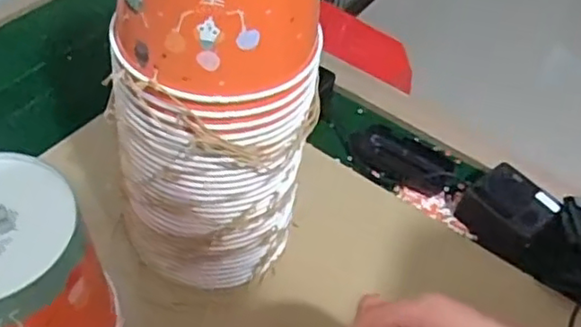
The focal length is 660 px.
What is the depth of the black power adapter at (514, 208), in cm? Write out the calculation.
Opposite edges: (464, 191), (531, 242)
Physical span ~ 8.9 cm
Span in the image = sqrt((531 - 464)**2 + (242 - 191)**2) = 84 px
Distance from the camera = focal length * physical span / span in the image = 660 * 8.9 / 84 = 69.9 cm
